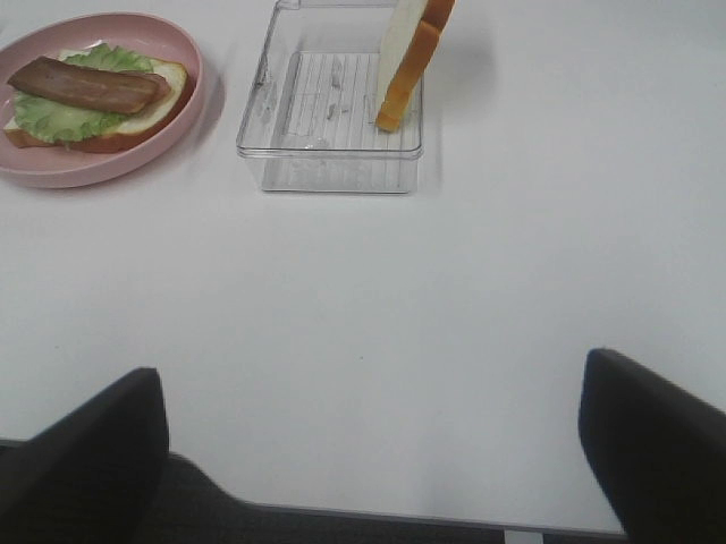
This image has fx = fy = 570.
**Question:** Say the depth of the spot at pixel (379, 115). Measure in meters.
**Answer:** About 0.441 meters.

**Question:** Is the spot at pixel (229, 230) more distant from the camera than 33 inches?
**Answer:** Nope

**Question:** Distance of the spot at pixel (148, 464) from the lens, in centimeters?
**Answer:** Roughly 10.9 centimeters.

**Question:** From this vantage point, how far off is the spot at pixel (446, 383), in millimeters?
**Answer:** 332 millimeters or so.

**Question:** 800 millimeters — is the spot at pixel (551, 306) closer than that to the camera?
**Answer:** Yep

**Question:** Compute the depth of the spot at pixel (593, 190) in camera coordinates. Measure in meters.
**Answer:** Approximately 0.407 meters.

